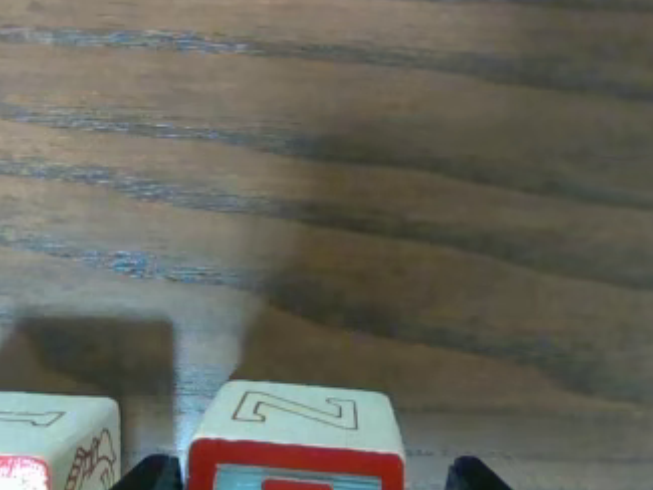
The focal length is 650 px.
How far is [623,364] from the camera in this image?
11.7 centimetres

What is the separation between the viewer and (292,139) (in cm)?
11.5

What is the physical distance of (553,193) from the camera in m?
0.12

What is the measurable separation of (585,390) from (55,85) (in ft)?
0.36

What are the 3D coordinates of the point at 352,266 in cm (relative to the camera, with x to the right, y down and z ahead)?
(0.5, 0.4, 11.6)

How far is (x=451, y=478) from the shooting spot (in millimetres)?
89

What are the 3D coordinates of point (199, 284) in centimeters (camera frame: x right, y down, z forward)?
(-2.3, 0.7, 11.6)

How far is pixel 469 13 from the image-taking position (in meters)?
0.12

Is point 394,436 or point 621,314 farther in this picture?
point 621,314

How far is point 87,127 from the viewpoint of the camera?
11.5cm

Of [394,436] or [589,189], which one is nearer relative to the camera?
[394,436]

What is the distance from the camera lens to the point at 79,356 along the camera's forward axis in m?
0.12

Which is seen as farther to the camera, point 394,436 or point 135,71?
point 135,71

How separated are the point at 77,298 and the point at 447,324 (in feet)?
0.22

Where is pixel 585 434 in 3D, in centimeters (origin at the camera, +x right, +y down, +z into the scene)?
(4.6, 3.4, 11.7)

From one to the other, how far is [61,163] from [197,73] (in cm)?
2.9

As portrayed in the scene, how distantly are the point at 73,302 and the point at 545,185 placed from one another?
3.41 inches

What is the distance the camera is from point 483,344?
117 millimetres

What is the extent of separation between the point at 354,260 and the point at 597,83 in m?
0.05

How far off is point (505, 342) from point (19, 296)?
88 millimetres

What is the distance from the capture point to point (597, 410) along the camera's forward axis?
4.62 inches
